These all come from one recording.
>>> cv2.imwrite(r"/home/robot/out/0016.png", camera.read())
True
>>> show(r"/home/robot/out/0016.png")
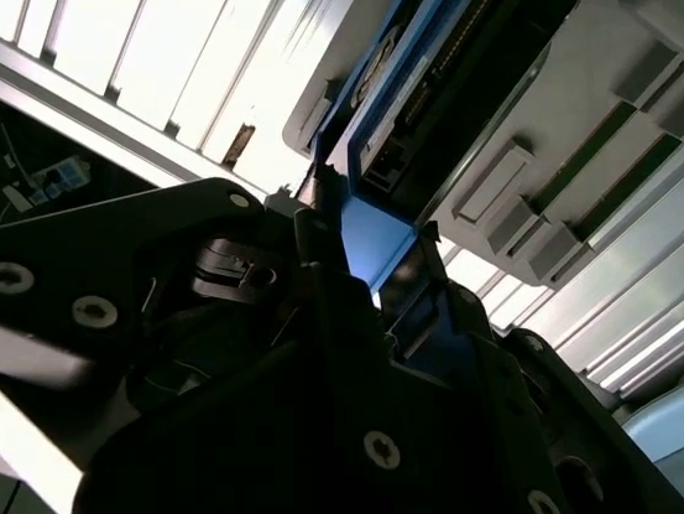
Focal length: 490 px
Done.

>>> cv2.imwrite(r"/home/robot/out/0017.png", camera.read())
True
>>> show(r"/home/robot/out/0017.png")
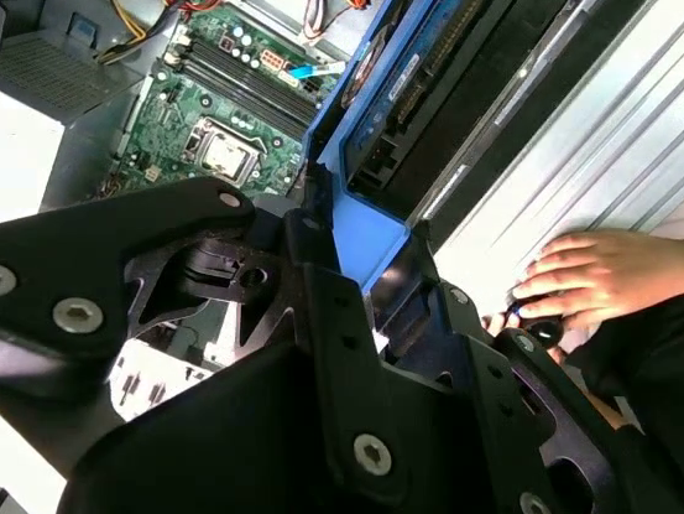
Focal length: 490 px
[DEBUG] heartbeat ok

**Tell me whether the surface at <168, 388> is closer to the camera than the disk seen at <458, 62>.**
No.

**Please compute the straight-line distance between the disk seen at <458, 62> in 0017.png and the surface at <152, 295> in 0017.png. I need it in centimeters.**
10 cm.

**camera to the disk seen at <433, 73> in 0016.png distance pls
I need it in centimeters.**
12 cm.

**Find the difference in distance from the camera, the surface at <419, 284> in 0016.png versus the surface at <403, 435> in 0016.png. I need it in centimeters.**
6 cm.

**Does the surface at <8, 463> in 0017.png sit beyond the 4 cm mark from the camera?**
Yes.

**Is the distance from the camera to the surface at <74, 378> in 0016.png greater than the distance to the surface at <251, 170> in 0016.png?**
No.

